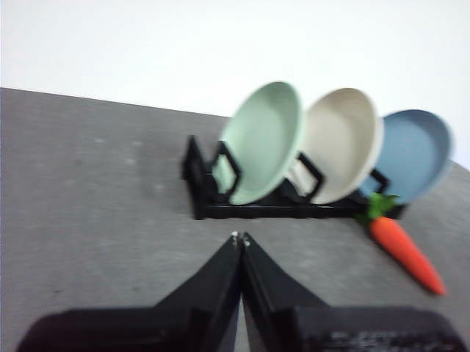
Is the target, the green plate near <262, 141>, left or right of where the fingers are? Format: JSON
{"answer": "right"}

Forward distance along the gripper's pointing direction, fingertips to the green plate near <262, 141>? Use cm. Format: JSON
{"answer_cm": 42.3}

